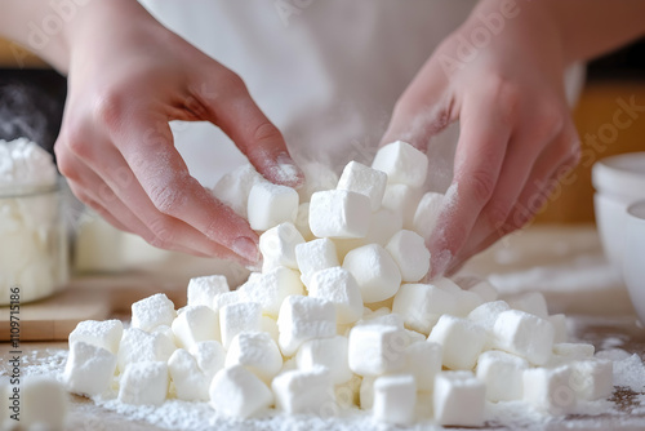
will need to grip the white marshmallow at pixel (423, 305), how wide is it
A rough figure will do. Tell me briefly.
Side to side, the width of the white marshmallow at pixel (423, 305) is about 3cm.
